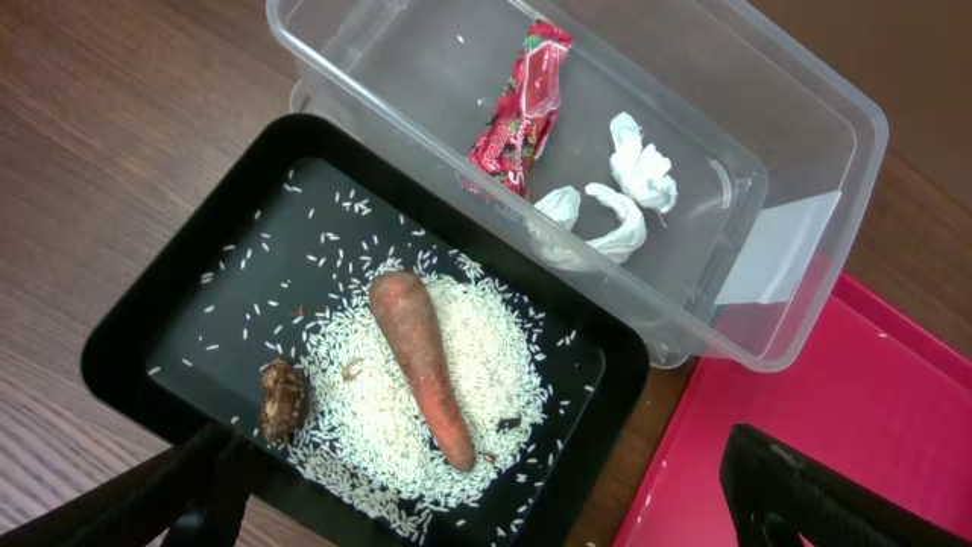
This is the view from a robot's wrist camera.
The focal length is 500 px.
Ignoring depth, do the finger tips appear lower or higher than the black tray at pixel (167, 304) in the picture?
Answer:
Lower.
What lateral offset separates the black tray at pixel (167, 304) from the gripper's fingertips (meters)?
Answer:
Left: 0.19 meters.
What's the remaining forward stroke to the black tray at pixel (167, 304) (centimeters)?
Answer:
About 18 centimeters.
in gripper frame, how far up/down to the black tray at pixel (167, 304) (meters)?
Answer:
Down: 0.07 meters.
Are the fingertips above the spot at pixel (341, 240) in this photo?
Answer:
No.
